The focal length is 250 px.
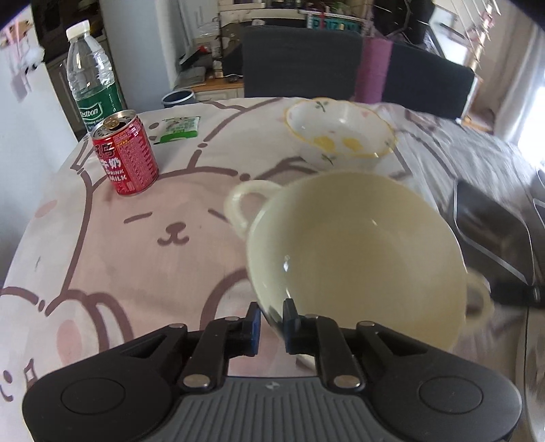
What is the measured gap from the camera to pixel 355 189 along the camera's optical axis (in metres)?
0.210

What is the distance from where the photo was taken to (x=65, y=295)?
20.3 cm

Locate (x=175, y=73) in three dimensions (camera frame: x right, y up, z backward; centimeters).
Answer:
(-77.7, 141.7, -159.7)

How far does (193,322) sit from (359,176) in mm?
188

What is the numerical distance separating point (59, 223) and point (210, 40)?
208.2cm

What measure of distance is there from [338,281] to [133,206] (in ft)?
0.791

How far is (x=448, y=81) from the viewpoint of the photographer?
0.648 meters

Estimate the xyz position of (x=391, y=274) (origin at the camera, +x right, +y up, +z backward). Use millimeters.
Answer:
(104, -23, -202)

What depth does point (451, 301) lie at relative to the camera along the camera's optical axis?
15.9 cm

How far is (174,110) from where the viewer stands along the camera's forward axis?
15.62 inches

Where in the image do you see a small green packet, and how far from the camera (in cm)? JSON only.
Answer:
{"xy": [177, 129], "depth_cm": 35.3}

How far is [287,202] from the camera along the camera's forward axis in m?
0.195

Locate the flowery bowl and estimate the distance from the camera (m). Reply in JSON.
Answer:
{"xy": [339, 136], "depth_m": 0.334}

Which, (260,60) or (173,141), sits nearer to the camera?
(173,141)

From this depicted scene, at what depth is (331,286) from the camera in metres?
0.197

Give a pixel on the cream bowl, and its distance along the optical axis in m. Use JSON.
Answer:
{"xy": [357, 258], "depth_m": 0.207}

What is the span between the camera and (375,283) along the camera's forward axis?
7.89 inches

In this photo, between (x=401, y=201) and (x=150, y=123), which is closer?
(x=401, y=201)

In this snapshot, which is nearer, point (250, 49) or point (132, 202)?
point (132, 202)

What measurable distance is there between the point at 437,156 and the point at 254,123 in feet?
1.003
